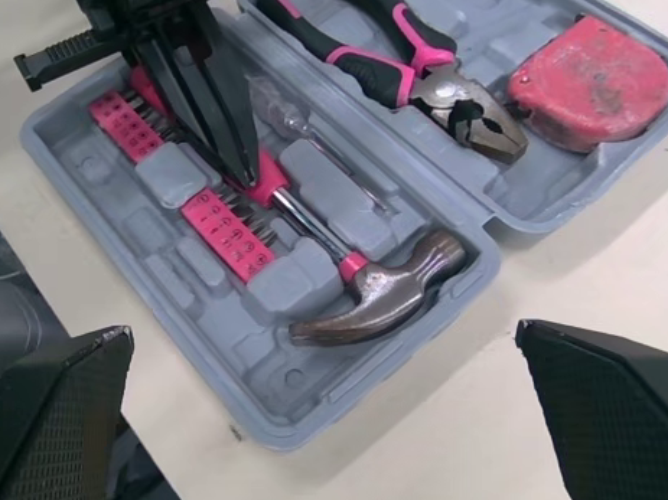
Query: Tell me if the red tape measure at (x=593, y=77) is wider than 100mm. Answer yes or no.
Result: No
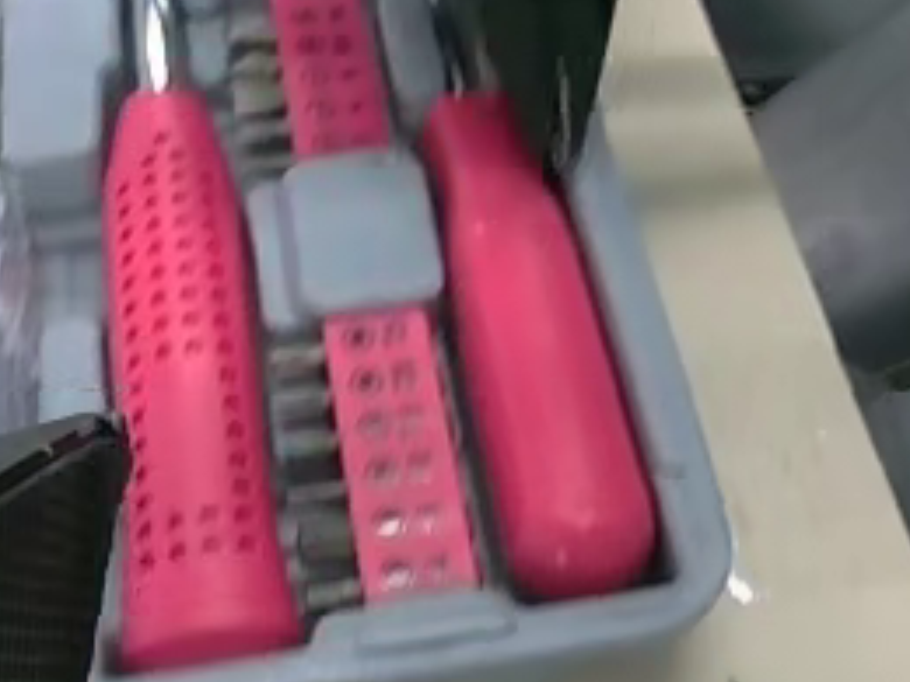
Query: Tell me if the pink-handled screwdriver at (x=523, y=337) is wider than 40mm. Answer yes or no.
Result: No
